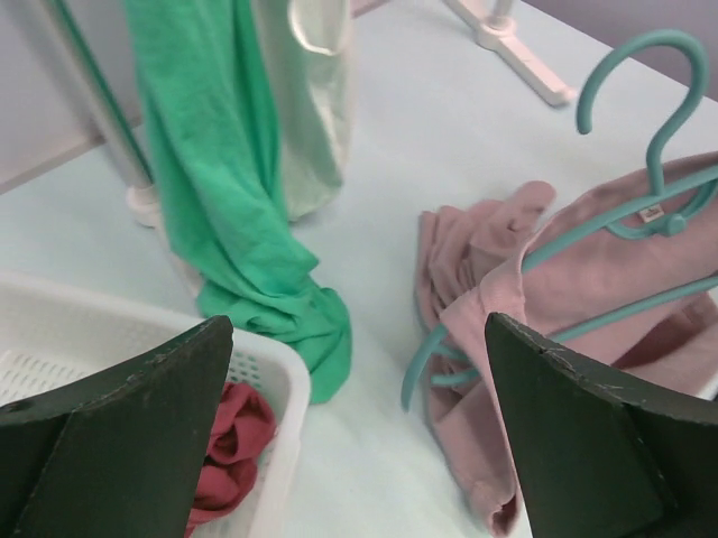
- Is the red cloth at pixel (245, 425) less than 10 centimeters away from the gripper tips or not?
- no
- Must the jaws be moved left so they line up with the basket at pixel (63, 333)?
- yes
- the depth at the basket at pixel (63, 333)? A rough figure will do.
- 39 centimeters
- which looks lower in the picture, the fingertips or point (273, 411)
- point (273, 411)
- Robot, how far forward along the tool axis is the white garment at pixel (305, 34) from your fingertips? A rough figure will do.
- 28 centimeters
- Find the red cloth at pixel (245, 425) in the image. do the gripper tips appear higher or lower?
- higher
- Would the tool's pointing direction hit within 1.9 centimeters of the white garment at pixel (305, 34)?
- no
